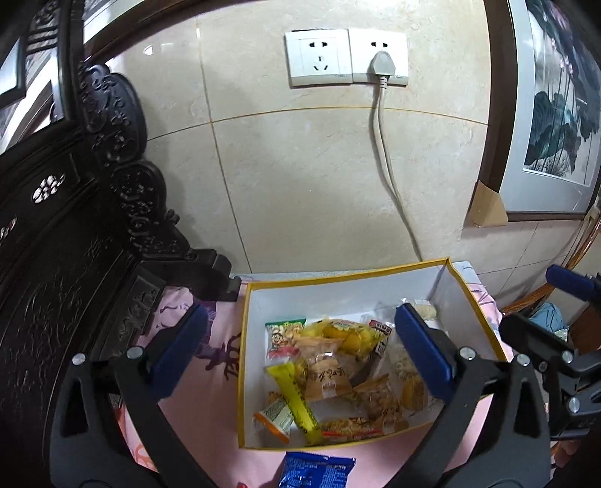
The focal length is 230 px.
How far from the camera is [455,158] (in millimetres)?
321

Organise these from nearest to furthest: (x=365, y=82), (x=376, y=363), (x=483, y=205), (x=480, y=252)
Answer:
(x=365, y=82) < (x=376, y=363) < (x=483, y=205) < (x=480, y=252)

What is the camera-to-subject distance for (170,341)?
7.6 centimetres

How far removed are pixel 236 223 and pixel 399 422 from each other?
43.4 centimetres

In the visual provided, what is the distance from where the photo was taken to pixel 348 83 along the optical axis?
0.269m

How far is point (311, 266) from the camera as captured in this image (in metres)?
0.493

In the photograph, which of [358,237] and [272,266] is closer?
[358,237]

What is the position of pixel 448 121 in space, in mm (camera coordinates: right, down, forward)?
(243, -192, 283)

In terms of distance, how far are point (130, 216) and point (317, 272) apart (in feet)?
1.286

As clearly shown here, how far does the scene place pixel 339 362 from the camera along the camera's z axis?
0.298 meters

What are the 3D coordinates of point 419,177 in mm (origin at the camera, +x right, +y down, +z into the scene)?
(207, -107, 353)

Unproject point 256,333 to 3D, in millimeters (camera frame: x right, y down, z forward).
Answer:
(-65, 142, 323)

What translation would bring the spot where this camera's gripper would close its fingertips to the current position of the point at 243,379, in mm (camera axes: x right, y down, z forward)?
(-64, 124, 90)

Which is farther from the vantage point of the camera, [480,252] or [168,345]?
[480,252]

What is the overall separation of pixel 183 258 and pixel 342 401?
0.351m

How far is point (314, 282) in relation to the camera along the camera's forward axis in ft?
1.079

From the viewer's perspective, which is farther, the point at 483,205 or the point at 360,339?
the point at 483,205

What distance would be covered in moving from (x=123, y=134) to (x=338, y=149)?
12.84 inches

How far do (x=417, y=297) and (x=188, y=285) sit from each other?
1.458 ft

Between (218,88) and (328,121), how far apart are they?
0.174 meters

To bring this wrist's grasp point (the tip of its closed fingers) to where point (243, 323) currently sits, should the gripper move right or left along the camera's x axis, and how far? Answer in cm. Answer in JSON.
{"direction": "left", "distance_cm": 7.0}

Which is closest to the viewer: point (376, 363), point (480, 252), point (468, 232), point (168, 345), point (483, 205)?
point (168, 345)

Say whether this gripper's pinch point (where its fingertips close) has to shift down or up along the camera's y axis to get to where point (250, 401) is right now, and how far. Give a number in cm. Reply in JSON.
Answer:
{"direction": "down", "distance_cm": 15.8}

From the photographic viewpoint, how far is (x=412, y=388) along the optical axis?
0.781 feet

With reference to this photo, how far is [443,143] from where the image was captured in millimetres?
308

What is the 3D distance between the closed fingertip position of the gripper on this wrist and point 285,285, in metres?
0.204

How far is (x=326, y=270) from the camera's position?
0.497 metres
